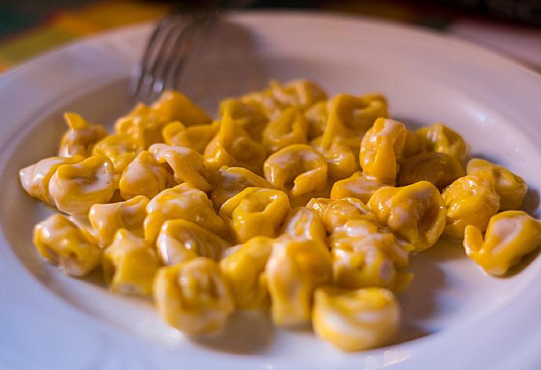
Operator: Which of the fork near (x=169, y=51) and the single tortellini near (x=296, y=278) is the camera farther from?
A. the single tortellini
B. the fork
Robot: B
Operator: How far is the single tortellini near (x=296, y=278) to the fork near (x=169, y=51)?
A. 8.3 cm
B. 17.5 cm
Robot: B
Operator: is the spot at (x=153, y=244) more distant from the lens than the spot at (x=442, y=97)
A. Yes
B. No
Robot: B
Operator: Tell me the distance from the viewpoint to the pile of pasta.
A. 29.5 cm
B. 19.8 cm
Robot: A
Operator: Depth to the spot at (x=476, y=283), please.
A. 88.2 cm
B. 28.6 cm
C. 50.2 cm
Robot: B
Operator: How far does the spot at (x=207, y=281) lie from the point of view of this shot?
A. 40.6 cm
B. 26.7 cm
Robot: B
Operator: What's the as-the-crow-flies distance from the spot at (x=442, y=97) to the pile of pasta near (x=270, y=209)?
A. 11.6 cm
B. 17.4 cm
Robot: A
